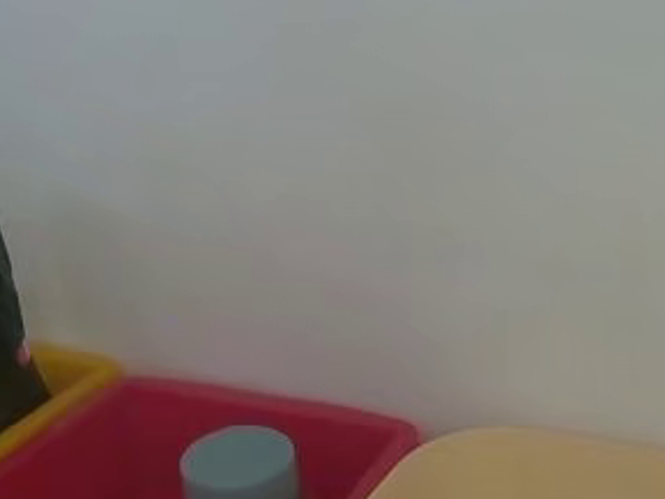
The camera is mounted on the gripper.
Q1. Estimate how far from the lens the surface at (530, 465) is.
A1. 16.3 inches

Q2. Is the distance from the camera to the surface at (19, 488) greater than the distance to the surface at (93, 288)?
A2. no

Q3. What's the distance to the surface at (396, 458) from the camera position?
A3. 16.4 inches

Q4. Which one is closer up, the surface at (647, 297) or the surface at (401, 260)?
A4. the surface at (647, 297)

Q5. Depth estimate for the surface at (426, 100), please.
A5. 15.8 inches

